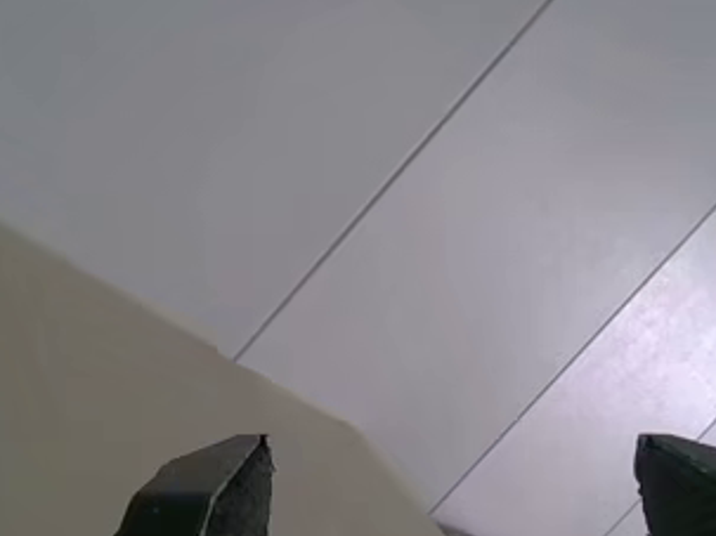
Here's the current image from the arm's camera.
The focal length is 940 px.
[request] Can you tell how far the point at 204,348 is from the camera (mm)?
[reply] 768
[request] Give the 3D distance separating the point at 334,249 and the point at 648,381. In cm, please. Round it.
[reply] 49
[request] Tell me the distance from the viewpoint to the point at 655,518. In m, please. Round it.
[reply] 0.10
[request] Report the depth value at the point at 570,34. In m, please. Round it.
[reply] 0.83
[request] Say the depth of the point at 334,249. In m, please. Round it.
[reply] 0.81
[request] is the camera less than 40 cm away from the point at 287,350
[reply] No.
